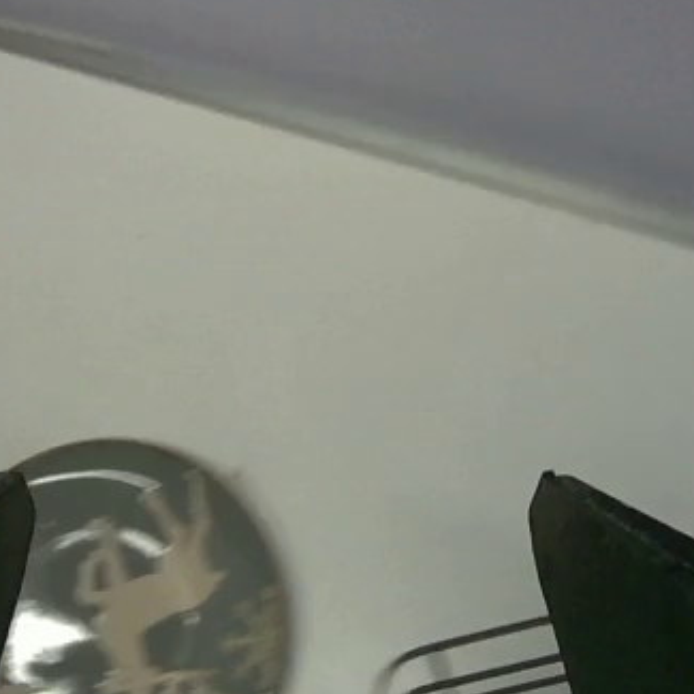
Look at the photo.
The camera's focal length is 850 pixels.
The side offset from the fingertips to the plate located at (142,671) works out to 7.0 centimeters to the left.
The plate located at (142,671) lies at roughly 44.1 centimeters from the camera.
